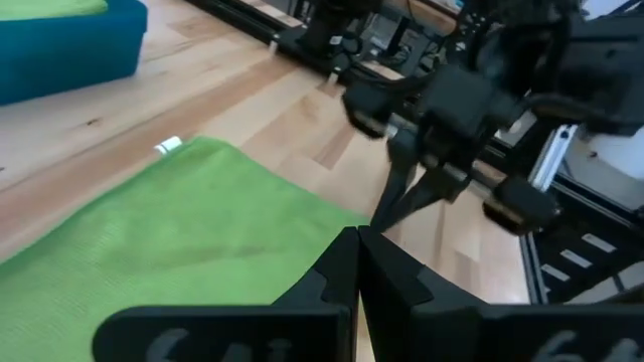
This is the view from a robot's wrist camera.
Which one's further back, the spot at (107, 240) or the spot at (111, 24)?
the spot at (111, 24)
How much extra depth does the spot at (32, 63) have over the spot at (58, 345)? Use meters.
0.087 m
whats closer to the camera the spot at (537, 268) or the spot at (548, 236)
the spot at (537, 268)
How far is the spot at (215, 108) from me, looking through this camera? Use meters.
0.353 m
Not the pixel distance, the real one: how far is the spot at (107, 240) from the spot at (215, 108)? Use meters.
0.191 m
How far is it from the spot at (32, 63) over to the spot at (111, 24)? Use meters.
0.069 m
